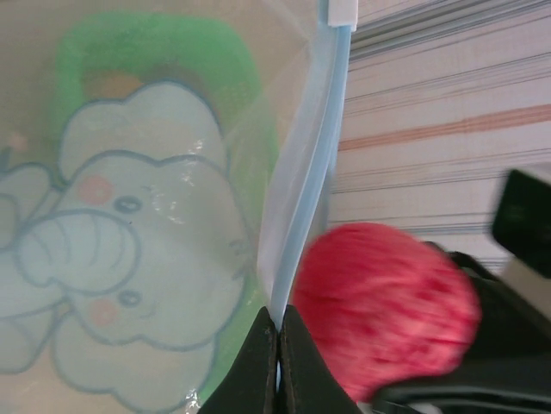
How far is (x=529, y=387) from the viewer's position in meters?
0.120

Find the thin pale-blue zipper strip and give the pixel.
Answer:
(301, 190)

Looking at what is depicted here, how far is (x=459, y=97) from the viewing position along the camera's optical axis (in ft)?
2.421

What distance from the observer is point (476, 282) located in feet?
0.543

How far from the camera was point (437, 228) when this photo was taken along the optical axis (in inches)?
29.42

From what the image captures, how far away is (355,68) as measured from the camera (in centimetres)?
85.5

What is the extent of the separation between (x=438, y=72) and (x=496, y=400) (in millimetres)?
797

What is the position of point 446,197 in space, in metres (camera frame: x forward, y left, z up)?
(0.741, -0.387, 0.015)

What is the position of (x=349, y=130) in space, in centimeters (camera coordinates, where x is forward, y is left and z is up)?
(85.6, -19.9, 18.9)

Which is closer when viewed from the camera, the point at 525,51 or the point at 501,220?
the point at 501,220

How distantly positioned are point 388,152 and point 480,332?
718 millimetres

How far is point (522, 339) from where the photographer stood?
0.451 ft

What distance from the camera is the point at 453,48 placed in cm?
74.6

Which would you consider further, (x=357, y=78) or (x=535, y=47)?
(x=357, y=78)

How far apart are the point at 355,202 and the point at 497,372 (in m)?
0.732

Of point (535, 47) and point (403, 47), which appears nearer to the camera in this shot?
point (535, 47)

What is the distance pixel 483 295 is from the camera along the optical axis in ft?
0.516

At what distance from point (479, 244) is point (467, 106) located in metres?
0.300
